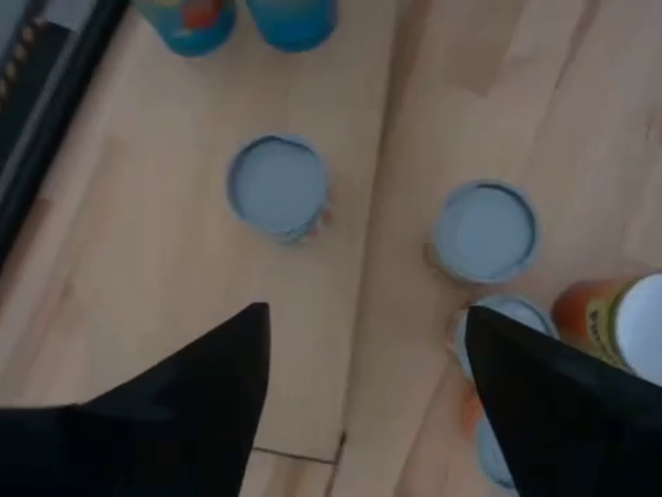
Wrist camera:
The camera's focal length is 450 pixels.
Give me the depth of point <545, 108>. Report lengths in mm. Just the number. 362
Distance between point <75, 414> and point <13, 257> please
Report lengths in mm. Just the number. 443
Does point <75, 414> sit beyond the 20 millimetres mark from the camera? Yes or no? yes
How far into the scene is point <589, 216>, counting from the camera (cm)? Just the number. 34.7
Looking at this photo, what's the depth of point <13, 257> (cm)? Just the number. 39.7
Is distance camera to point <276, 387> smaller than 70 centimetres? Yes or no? yes
